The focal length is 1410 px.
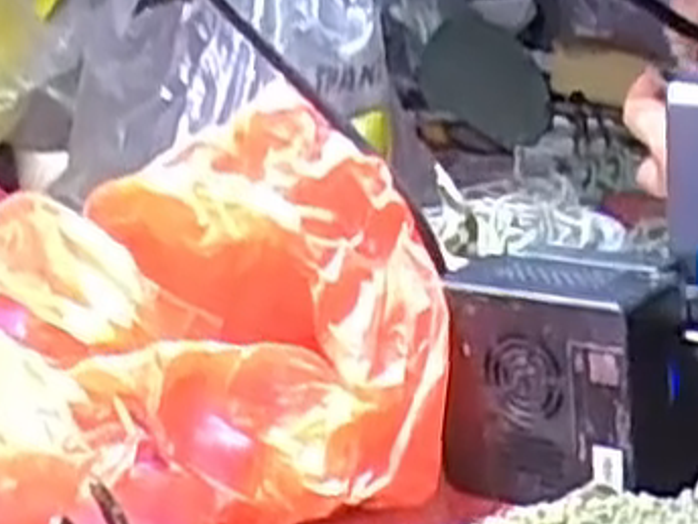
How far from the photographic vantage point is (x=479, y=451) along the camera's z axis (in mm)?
462

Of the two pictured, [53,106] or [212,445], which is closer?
[212,445]

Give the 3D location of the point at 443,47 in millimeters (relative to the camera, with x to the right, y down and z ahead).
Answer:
(66, -149, 979)

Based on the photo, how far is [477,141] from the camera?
102.8cm

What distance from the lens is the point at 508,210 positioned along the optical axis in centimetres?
54.3

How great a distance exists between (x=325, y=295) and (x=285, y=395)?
0.118 feet

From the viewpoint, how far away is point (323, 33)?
26.53 inches

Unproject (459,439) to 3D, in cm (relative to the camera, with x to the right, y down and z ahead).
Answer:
(3.6, 5.8, 46.4)

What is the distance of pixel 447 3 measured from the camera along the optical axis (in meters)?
1.087

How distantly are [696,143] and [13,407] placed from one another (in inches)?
8.77

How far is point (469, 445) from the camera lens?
18.22 inches

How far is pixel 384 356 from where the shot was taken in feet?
1.515

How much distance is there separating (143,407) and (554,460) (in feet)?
0.421

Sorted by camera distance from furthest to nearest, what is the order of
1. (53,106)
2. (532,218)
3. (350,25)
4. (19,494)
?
(53,106) → (350,25) → (532,218) → (19,494)

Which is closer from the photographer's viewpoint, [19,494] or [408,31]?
[19,494]

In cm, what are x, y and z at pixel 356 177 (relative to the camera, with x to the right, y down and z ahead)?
(0.2, -2.8, 46.9)

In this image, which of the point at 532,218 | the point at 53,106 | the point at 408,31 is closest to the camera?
the point at 532,218

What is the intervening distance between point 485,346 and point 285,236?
0.076m

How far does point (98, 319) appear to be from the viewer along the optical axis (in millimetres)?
450

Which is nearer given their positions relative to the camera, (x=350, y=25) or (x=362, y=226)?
(x=362, y=226)

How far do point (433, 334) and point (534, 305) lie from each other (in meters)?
0.039

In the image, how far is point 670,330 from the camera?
43.0 centimetres

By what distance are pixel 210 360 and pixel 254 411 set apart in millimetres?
23
